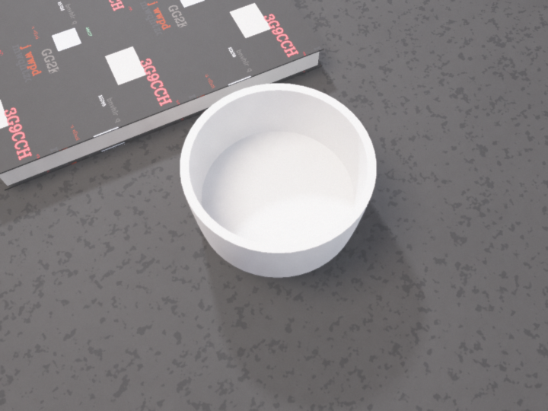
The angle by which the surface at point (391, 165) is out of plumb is 90 degrees.
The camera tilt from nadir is 26 degrees.
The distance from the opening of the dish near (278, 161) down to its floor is 31 mm.
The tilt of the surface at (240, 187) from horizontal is 0 degrees.
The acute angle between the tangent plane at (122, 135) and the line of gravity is 0 degrees.
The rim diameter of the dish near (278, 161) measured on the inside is 77 mm.
